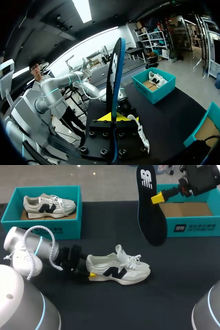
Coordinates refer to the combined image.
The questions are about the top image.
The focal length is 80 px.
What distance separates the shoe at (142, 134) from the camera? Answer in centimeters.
~31 centimeters
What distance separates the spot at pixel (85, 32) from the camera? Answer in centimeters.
~384 centimeters
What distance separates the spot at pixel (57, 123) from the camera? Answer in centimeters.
~212 centimeters
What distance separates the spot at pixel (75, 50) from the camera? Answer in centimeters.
~418 centimeters
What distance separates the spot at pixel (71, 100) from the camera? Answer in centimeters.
~345 centimeters
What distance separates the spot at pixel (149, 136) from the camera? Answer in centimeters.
~34 centimeters
